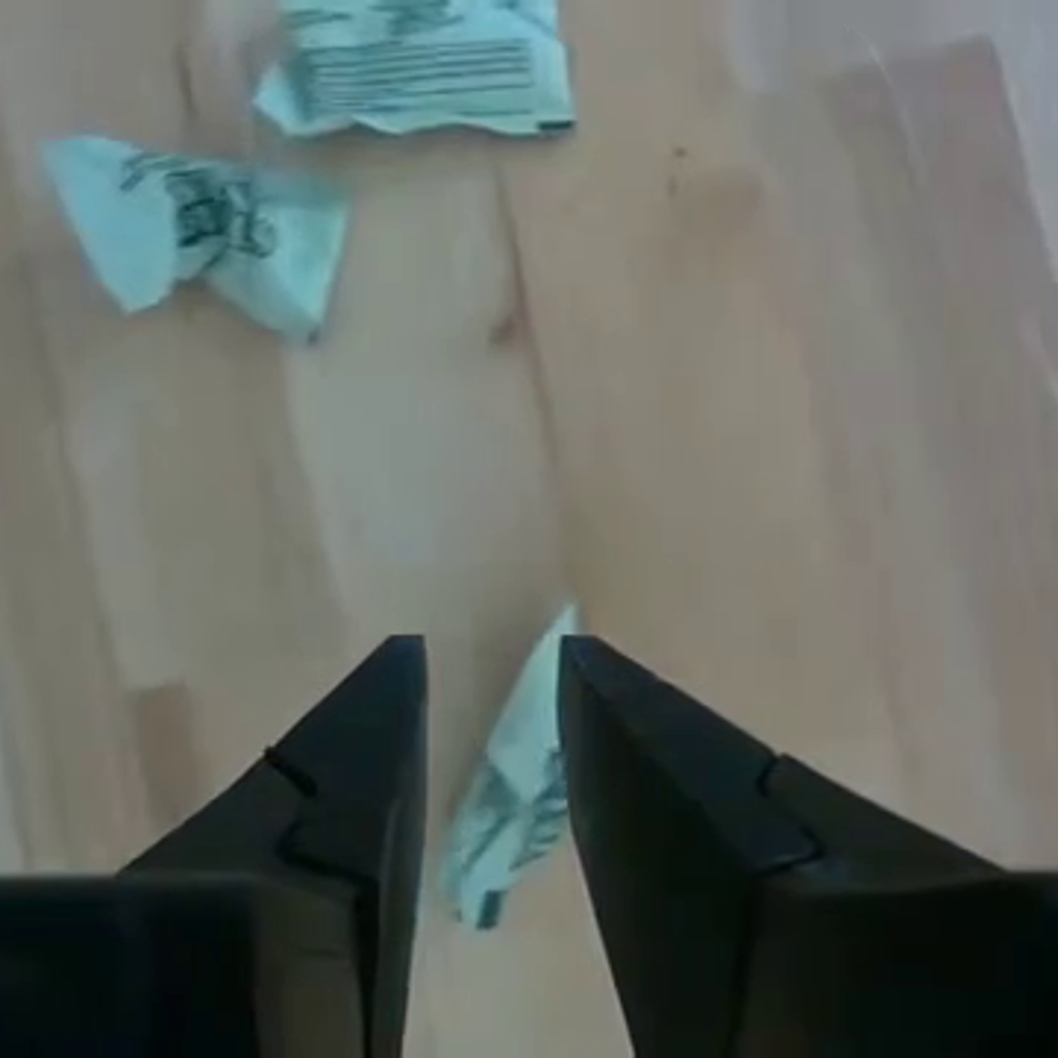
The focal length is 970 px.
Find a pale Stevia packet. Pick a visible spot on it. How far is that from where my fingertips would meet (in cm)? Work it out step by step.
Where the fingertips would meet: pixel (515, 687), depth ≈ 10.9 cm
Pale Stevia packet: pixel (398, 69), depth ≈ 16.7 cm
Forward = object depth - fingertip depth = 16.7 - 10.9 = 5.8 cm
Right of the fingertips ≈ -1.5 cm
Down from the fingertips ≈ -9.8 cm
Total distance = sqrt(forward^2 + right^2 + down^2) = sqrt(5.8^2 + (-1.5)^2 + (-9.8)^2) = 11.5 cm
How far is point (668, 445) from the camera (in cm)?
16.8
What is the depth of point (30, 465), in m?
0.182
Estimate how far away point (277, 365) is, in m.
0.177
